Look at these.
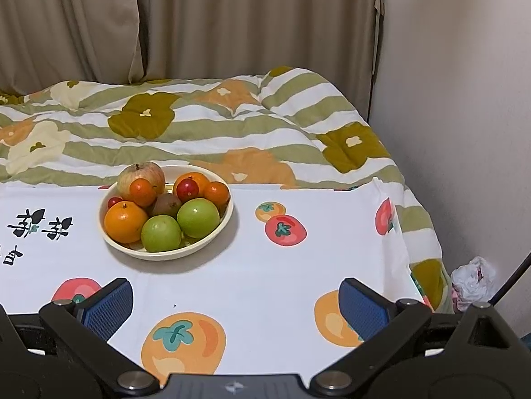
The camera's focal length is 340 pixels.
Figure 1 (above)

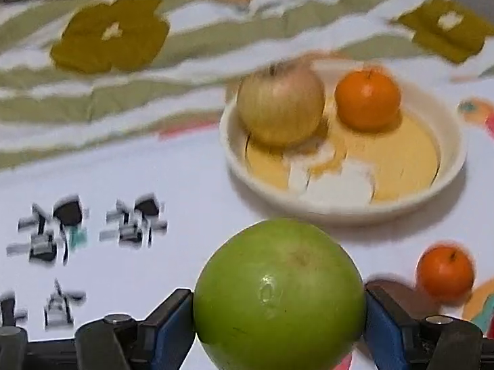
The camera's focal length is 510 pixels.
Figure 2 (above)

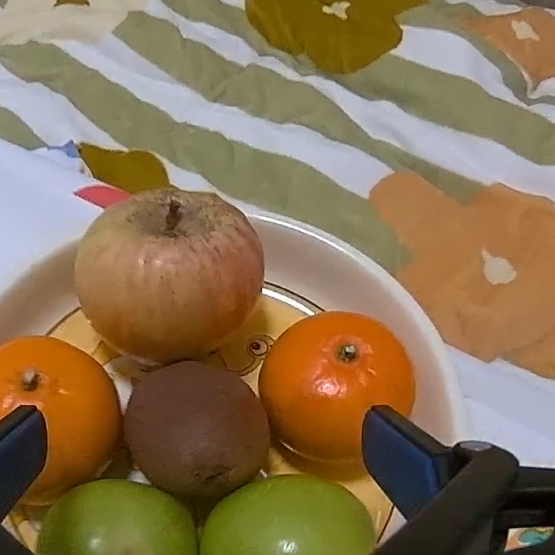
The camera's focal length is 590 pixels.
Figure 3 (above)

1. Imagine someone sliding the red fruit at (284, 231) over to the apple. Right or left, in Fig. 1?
Left.
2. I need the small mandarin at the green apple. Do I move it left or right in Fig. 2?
Left.
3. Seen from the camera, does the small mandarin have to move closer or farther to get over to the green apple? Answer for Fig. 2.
Closer.
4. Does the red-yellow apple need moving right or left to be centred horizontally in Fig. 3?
Right.
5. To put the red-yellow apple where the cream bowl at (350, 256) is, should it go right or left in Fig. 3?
Right.
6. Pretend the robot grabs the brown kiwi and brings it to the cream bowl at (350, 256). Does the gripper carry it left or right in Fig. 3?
Right.
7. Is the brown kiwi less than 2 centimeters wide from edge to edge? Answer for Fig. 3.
No.
